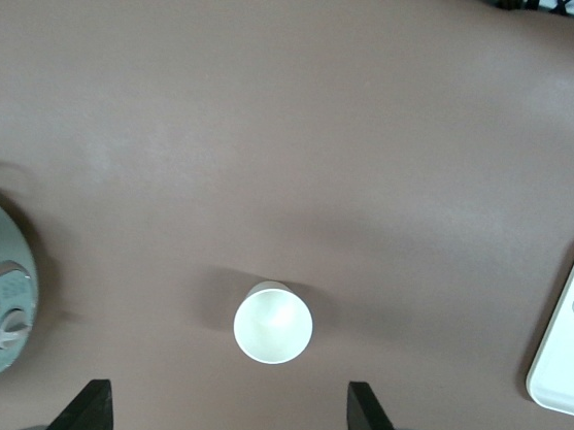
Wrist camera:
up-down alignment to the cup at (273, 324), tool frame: Down: 3.4 cm.
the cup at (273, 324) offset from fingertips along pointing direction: 24.5 cm.
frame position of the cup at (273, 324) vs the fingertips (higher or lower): Higher.
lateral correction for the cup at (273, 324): Right.
